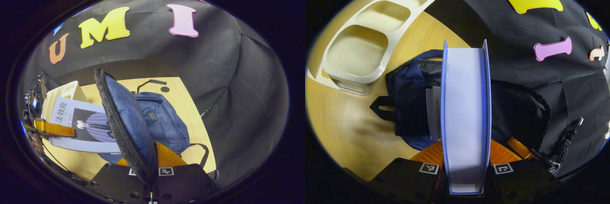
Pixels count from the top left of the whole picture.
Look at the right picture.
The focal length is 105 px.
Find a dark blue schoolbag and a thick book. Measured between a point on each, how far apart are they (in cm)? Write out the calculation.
Dark blue schoolbag: pixel (409, 106), depth: about 23.3 cm
Thick book: pixel (465, 112), depth: about 9.1 cm
Gap in the image plane: about 13.9 cm
Depth gap = 23.3 - 9.1 = 14.2 cm
Distance = sqrt(gap in the image plane^2 + depth gap^2) = sqrt(13.9^2 + 14.2^2) = 19.9 cm
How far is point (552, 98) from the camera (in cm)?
62.6
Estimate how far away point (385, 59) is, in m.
0.10
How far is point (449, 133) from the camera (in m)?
0.09
